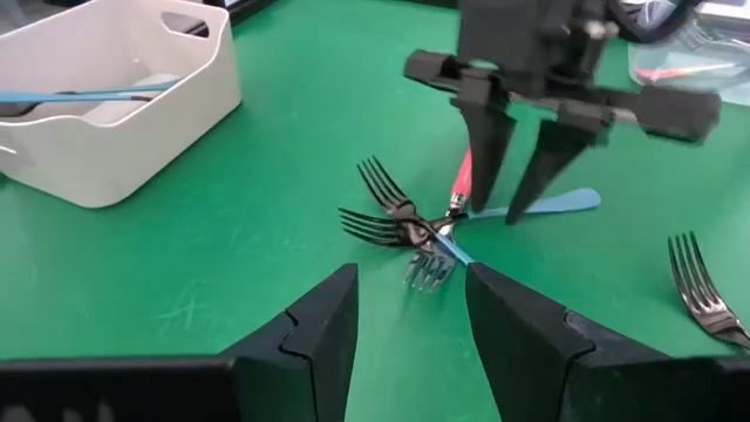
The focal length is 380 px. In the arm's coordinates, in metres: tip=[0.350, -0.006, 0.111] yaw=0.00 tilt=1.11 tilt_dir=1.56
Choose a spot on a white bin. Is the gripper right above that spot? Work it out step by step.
White bin: pixel (102, 46)
Where the gripper would land: (392, 407)
Error right in the picture ≈ -0.277 m
Error up in the picture ≈ 0.305 m
Picture right, in the arm's axes = (cos(yaw), sin(yaw)) = (cos(0.00), sin(0.00)) = (1.000, 0.000)
Picture up, in the arm's axes = (-sin(yaw), cos(yaw)) = (0.000, 1.000)
Move = error right × picture right + error up × picture up = -0.277 × (1.000, 0.000) + 0.305 × (0.000, 1.000) = (-0.277, 0.305) m
New position = tip + move = (0.350, -0.006) + (-0.277, 0.305) = (0.073, 0.299) m
Distance to move = √((-0.277)² + 0.305²) = 0.412 m
Lined up (within 0.02 m)? 0.412 ≥ 0.02, so no
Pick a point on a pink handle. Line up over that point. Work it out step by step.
Pink handle: pixel (462, 185)
Where the gripper would land: (392, 407)
Error right in the picture ≈ 0.055 m
Error up in the picture ≈ 0.155 m
Picture right, in the arm's axes = (cos(yaw), sin(yaw)) = (cos(0.00), sin(0.00)) = (1.000, 0.000)
Picture up, in the arm's axes = (-sin(yaw), cos(yaw)) = (0.000, 1.000)
Move = error right × picture right + error up × picture up = 0.055 × (1.000, 0.000) + 0.155 × (0.000, 1.000) = (0.055, 0.155) m
New position = tip + move = (0.350, -0.006) + (0.055, 0.155) = (0.405, 0.149) m
Distance to move = √(0.055² + 0.155²) = 0.164 m
Lined up before moving (within 0.02 m)? 0.164 ≥ 0.02, so no
